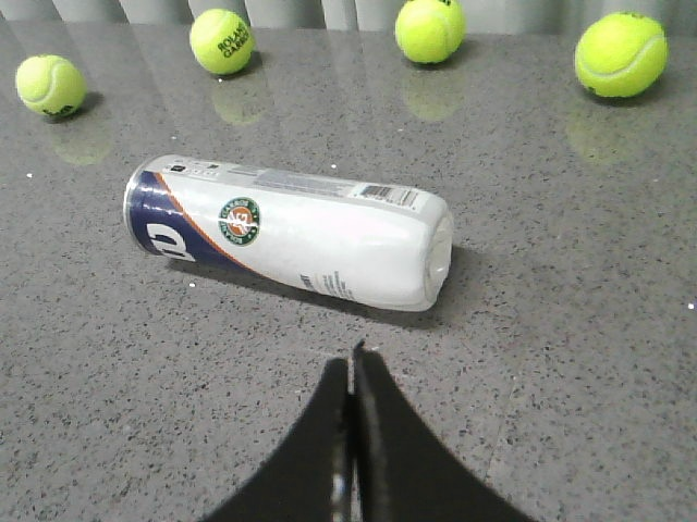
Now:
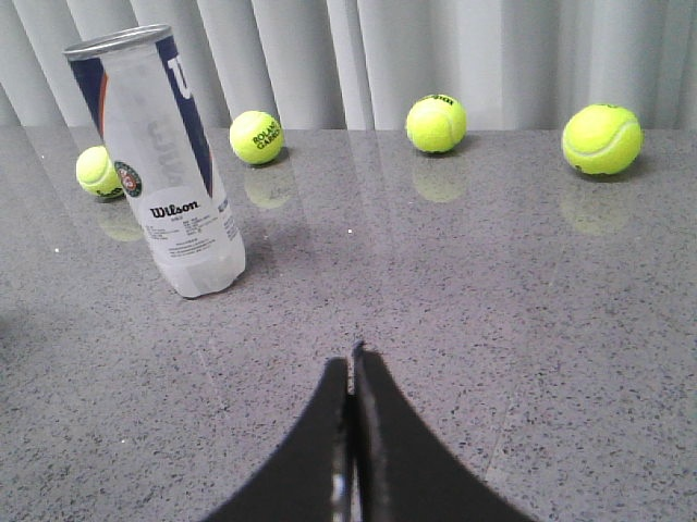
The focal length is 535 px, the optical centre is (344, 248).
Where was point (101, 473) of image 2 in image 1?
[73, 461]
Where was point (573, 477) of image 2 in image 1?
[582, 473]
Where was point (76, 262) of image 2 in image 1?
[28, 200]
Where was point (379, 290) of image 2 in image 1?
hidden
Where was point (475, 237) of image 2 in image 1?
[474, 176]
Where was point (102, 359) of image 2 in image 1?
[65, 323]
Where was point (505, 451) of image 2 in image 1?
[509, 441]
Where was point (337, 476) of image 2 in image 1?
on the gripper
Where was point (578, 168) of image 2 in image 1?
[592, 89]
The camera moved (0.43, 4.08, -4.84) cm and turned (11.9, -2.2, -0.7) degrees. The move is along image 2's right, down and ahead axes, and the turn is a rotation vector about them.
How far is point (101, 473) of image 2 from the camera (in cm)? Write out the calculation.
In image 1: (73, 461)
Lens distortion: small
Corrected for the turn = (73, 461) rotated by (-11.9, 2.2, 0.7) degrees = (66, 594)
Disparity in y = 594 - 473 = 121 px
Pixels from centre = 594 - 248 = 346 px
Depth = (focal length * move down - pixels from centre * move ahead) / disparity = (535 * 4.08 - 346 * (-4.84)) / 121 = (2182.8 - (-1674.64)) / 121 = 3857.44 / 121 = 31.9 cm
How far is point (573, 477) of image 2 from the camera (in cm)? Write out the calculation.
In image 1: (582, 473)
Lens distortion: small
Corrected for the turn = (582, 473) rotated by (-11.9, 2.2, 0.7) degrees = (635, 629)
Disparity in y = 629 - 477 = 152 px
Pixels from centre = 629 - 248 = 381 px
Depth = (focal length * move down - pixels from centre * move ahead) / disparity = (535 * 4.08 - 381 * (-4.84)) / 152 = (2182.8 - (-1844.04)) / 152 = 4026.84 / 152 = 26.5 cm
